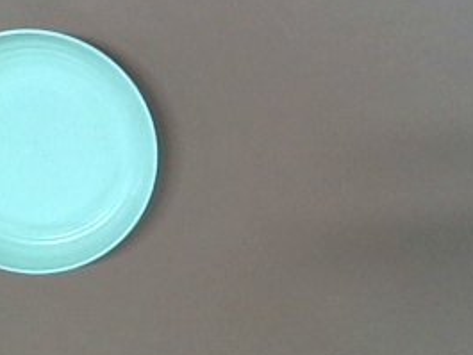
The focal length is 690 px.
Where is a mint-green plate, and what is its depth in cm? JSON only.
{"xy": [31, 134], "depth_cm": 56.3}
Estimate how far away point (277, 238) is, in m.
0.58
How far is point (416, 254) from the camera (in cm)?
57.8
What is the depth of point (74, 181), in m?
0.57
